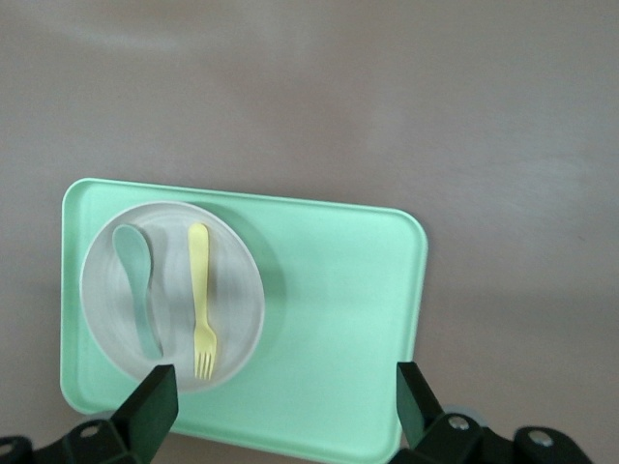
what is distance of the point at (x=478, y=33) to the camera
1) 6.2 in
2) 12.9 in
2
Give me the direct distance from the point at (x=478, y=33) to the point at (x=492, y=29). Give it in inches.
0.5 in.
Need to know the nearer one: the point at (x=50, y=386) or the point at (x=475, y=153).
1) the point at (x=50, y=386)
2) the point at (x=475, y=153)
2
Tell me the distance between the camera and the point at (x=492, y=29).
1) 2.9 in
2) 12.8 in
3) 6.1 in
2
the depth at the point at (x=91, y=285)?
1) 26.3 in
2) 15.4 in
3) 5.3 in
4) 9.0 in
2
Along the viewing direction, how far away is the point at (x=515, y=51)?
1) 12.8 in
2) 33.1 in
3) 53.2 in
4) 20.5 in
1
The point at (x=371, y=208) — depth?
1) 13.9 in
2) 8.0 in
1
